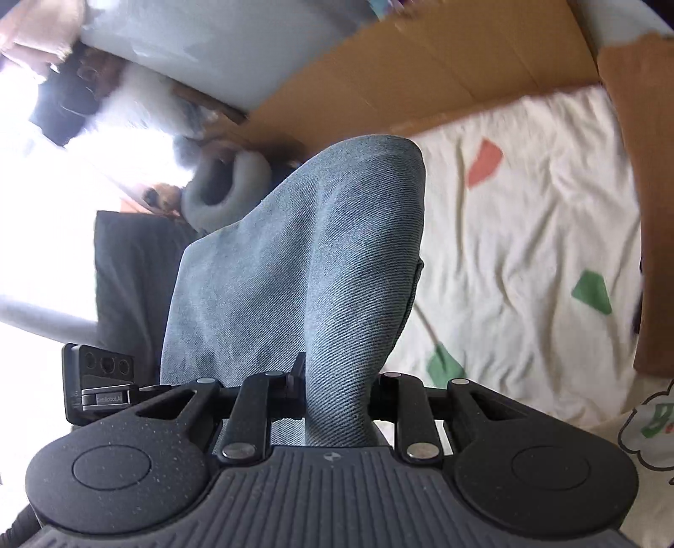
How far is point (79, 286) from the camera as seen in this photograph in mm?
767

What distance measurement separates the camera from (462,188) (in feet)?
1.316

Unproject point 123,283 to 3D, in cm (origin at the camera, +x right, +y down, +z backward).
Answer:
(-63.0, -0.8, -77.2)

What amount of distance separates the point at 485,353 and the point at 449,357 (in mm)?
49

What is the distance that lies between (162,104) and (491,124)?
2.526ft

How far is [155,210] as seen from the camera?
87.2 centimetres

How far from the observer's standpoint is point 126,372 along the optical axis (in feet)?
0.886

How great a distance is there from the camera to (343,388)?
3.50 inches

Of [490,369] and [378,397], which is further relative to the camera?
[490,369]

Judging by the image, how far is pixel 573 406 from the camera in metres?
0.223

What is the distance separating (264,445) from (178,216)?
100.7 cm

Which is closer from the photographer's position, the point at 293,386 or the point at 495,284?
the point at 293,386

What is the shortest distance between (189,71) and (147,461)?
2.710ft

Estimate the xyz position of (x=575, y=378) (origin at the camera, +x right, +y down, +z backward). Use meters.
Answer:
(0.236, 0.091, -0.231)

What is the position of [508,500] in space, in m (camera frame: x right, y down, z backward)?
(0.030, 0.038, -0.039)

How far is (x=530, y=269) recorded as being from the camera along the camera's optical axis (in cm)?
30.1

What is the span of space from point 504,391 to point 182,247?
2.941ft

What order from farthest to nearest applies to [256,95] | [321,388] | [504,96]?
1. [256,95]
2. [504,96]
3. [321,388]

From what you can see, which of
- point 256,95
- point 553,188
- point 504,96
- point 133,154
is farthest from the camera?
point 133,154

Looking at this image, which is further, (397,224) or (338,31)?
(338,31)

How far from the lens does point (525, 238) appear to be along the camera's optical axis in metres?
0.313

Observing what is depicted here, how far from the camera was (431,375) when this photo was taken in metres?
0.373

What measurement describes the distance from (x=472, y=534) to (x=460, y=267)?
376 mm
